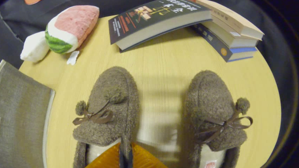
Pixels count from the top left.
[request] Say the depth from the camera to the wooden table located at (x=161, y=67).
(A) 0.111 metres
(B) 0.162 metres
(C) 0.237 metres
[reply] C
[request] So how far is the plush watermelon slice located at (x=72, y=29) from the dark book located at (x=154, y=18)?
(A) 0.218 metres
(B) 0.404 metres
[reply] A
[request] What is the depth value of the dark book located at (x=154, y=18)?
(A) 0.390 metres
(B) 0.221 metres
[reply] B
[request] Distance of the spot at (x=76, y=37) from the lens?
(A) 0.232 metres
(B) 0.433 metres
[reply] A
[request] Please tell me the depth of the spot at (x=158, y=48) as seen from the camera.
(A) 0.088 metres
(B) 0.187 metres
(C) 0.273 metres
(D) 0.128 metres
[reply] C
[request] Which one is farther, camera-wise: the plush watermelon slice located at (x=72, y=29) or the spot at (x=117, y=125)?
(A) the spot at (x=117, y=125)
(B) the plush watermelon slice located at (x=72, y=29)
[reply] B
